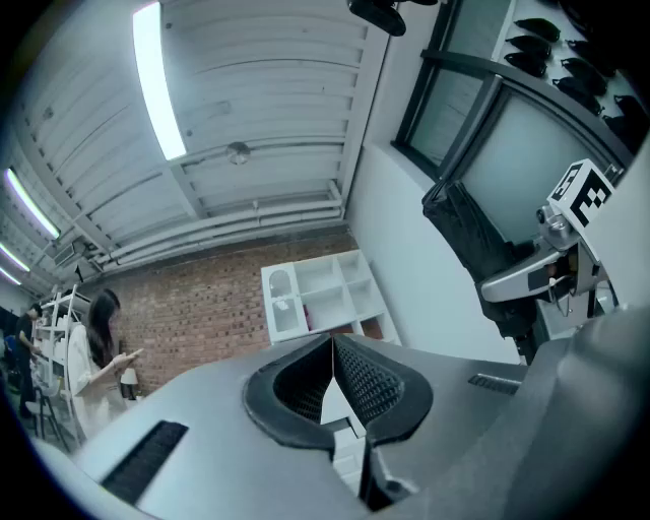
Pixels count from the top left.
Question: Along the viewing direction, how far away is the surface at (248, 187)?
Answer: 60.4 inches

Question: What distance is the surface at (355, 130) from the camera at?
Answer: 46.3 inches

Question: Could you tell me how far apart the surface at (407, 244) and the surface at (355, 130) really are?
Answer: 45.3 inches

Question: I'd like the distance from the camera to the surface at (428, 250).
Answer: 35.6 inches

Question: Relative to the surface at (444, 144), how far back does the surface at (301, 216) sit?
Answer: 30.8 inches

Question: What depth would a depth sensor at the camera report for the surface at (407, 244)?
Answer: 42.5 inches

